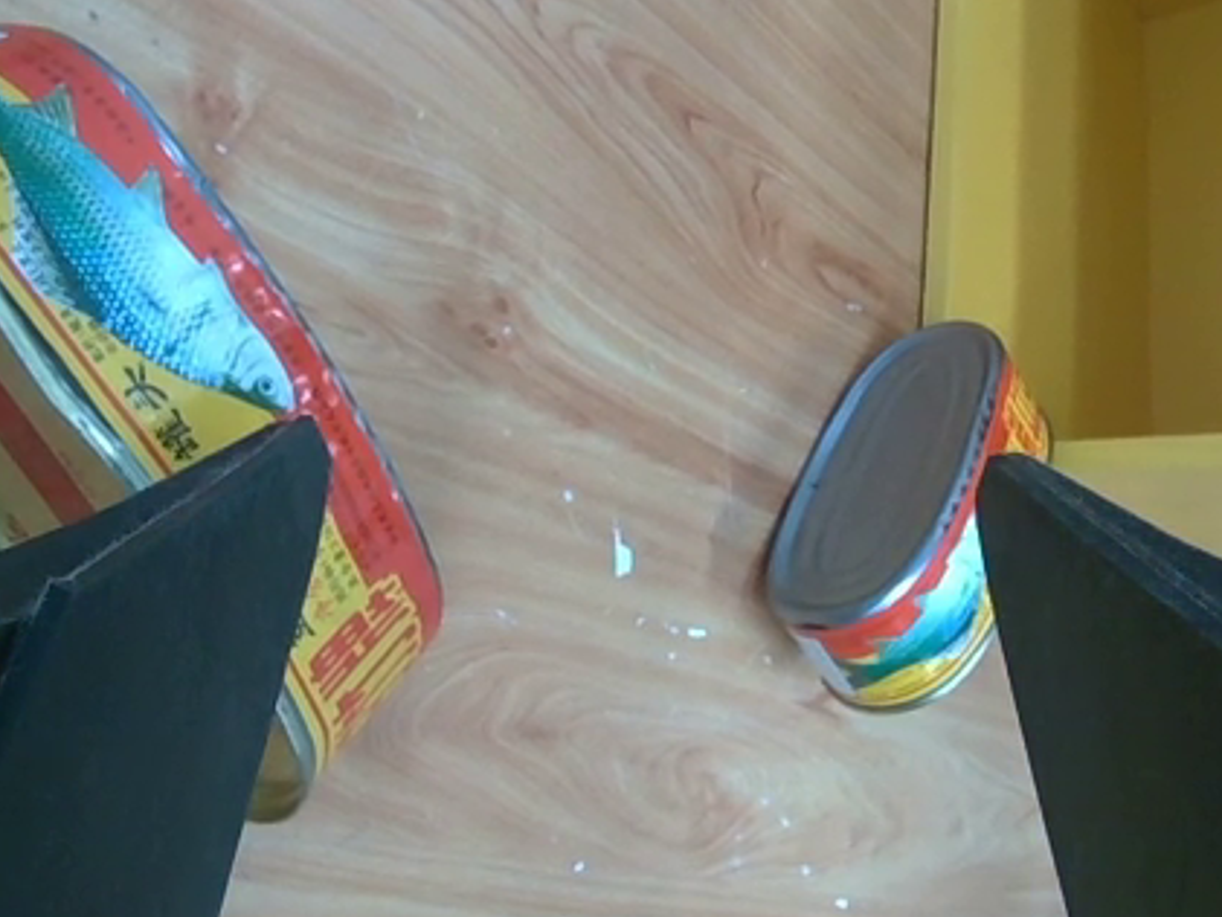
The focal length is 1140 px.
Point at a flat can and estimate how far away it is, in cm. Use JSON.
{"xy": [904, 517], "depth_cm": 36.3}
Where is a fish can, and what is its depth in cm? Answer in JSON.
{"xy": [59, 349], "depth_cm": 16.6}
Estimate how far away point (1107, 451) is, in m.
0.414
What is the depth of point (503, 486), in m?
0.312
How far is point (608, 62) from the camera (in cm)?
36.2
